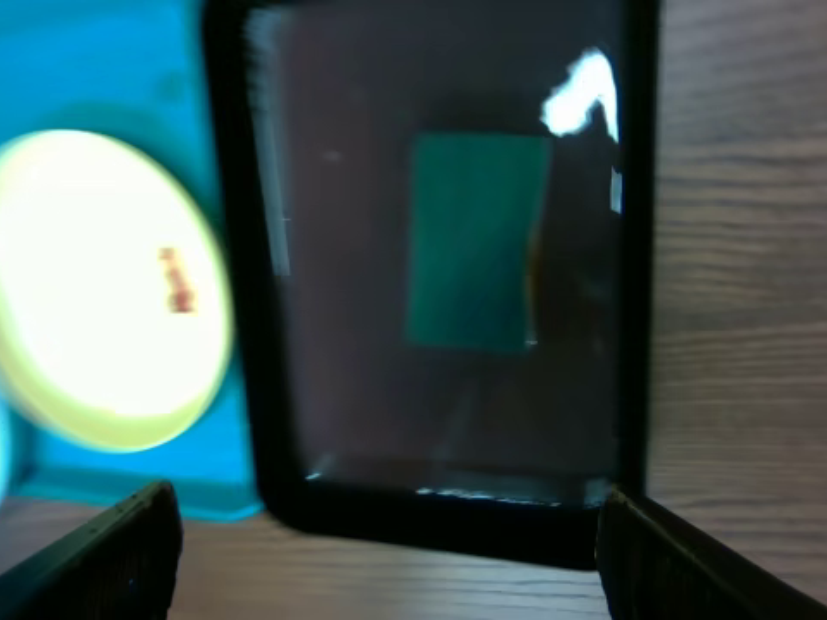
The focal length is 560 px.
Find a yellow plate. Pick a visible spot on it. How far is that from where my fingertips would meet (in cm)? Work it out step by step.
Where the fingertips would meet: pixel (384, 513), depth ~ 9.5 cm
Yellow plate: pixel (90, 283), depth ~ 33.6 cm
Forward = object depth - fingertip depth = 33.6 - 9.5 = 24.1 cm
Right of the fingertips ~ -17.8 cm
Down from the fingertips ~ -5.0 cm
Straight-line distance = sqrt(forward**2 + right**2 + down**2) = sqrt(24.1**2 + (-17.8)**2 + (-5.0)**2) = 30.4 cm
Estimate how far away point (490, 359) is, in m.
0.276
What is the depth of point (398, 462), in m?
0.304
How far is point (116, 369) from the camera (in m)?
0.346
